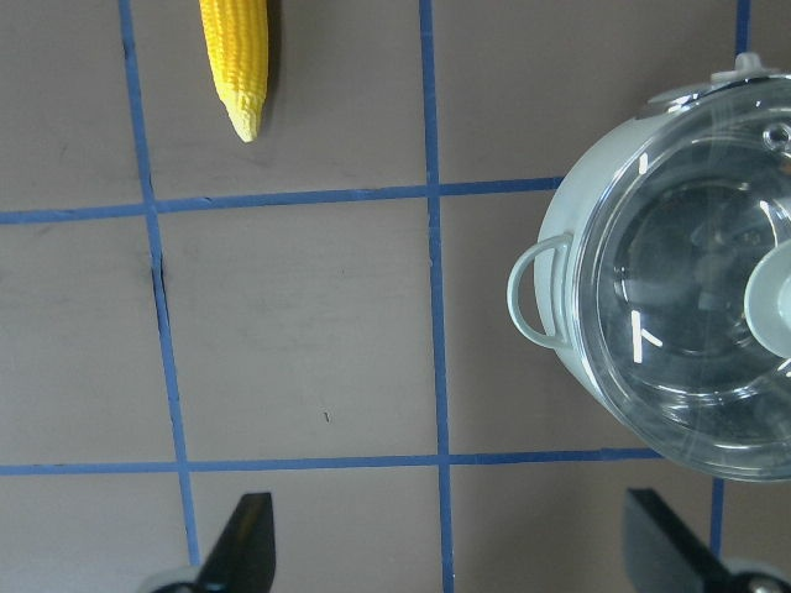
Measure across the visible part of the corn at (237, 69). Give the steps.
True size ≈ 4.0 cm
Opposite edges: (213, 71), (267, 68)
Size in pixels = sqrt((267 - 213)^2 + (71 - 68)^2) = 54 px
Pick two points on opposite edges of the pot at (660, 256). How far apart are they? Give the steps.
True size ≈ 22.5 cm
Opposite edges: (648, 103), (648, 444)
Size in pixels = 444 - 103 = 341 px
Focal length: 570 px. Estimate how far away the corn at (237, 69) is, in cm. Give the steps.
Distance from the camera = focal length * true size / size in pixels = 570 * 4.0 / 54 = 42.2 cm
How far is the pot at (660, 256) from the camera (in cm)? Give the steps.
Distance from the camera = focal length * true size / size in pixels = 570 * 22.5 / 341 = 37.6 cm
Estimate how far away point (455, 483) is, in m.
0.513
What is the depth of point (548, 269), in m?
0.377
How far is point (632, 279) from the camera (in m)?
0.406
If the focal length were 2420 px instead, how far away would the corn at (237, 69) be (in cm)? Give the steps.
Distance from the camera = focal length * true size / size in pixels = 2420 * 4.0 / 54 = 179.3 cm
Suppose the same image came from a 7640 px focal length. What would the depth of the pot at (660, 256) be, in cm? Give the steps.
Distance from the camera = focal length * true size / size in pixels = 7640 * 22.5 / 341 = 504.1 cm
